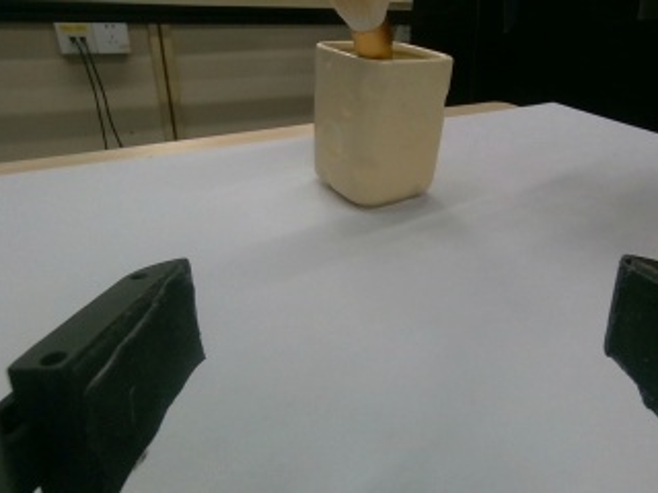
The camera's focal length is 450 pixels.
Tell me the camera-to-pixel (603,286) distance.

The camera is 0.268 metres from pixel (603,286).

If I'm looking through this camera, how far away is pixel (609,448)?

The depth is 0.173 metres.

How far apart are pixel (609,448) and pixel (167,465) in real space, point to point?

Roughly 0.173 metres in a straight line.

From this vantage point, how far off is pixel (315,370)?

Maybe 0.206 metres.

